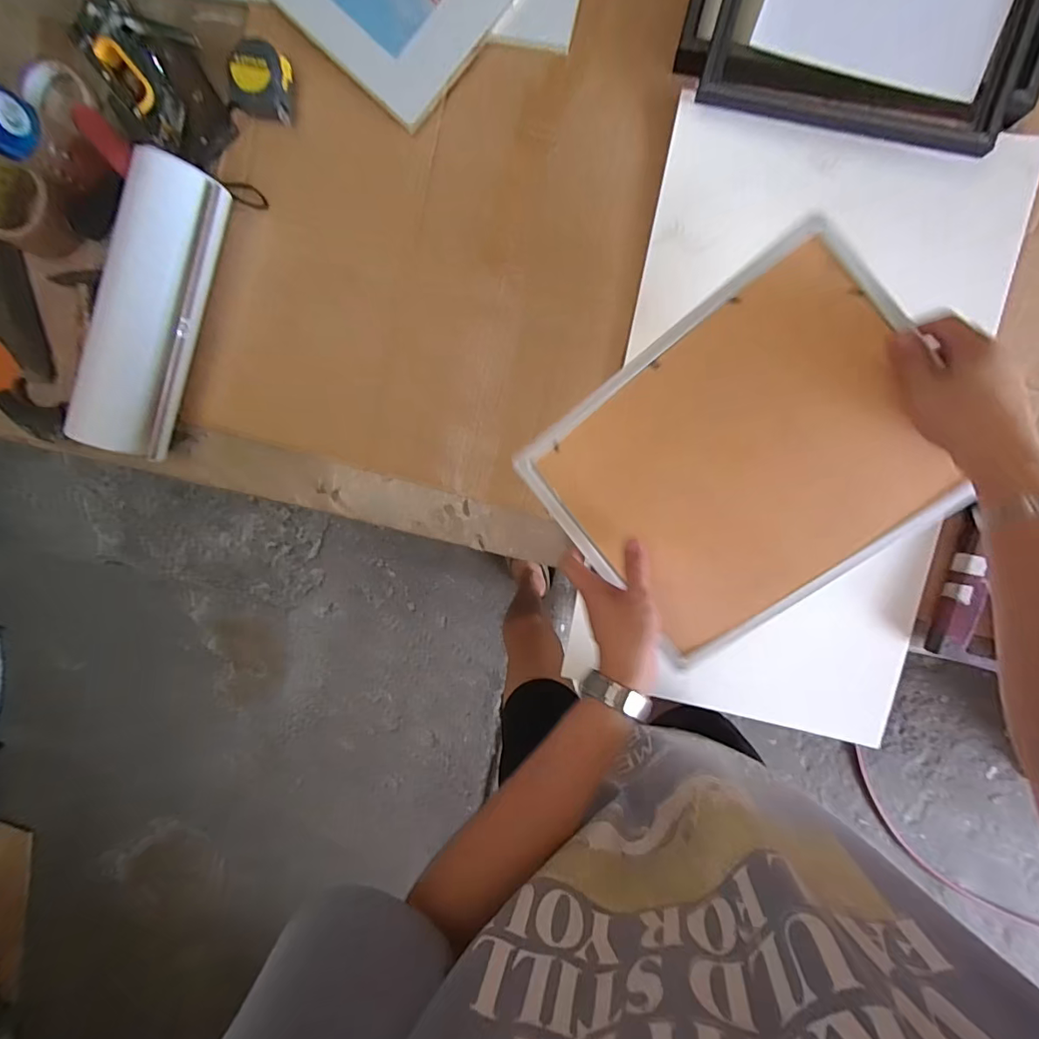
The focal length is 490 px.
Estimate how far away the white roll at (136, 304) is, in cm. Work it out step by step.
Edge pixels: (187, 162), (110, 453)
Physical size ≈ 33.3 cm
Size in pixels = sqrt((187 - 110)^2 + (453 - 162)^2) = 301 px
Depth = focal length * physical size / size in pixels = 490 * 33.3 / 301 = 54.2 cm
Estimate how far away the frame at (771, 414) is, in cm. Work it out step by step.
Edge pixels: (597, 571), (907, 315)
Physical size ≈ 36.5 cm
Size in pixels = sqrt((907 - 597)^2 + (571 - 315)^2) = 402 px
Depth = focal length * physical size / size in pixels = 490 * 36.5 / 402 = 44.5 cm
